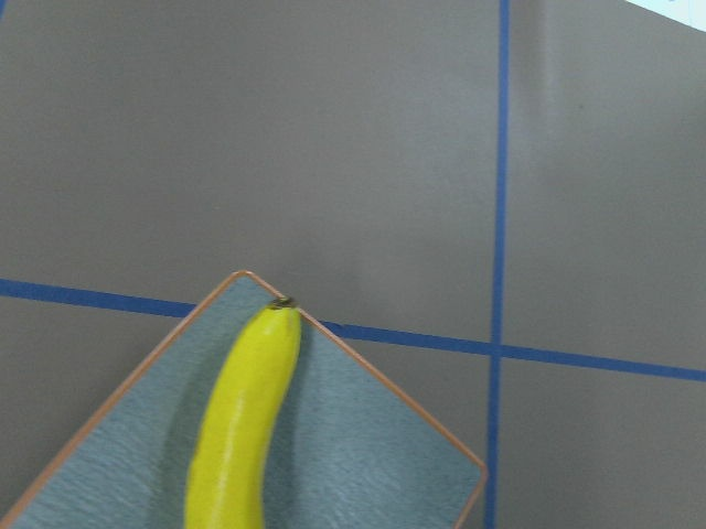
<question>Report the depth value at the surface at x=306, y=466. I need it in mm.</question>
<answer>It's about 311 mm away.</answer>
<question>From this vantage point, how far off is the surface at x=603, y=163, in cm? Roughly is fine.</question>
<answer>50 cm or so.</answer>
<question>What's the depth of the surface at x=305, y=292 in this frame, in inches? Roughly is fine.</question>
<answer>About 15 in from the camera.</answer>
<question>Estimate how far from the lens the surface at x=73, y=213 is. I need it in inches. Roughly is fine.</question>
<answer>The surface at x=73, y=213 sits about 13 in away.</answer>
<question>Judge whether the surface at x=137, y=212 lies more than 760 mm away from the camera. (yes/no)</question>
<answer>no</answer>
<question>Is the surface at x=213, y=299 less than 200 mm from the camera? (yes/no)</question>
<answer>no</answer>
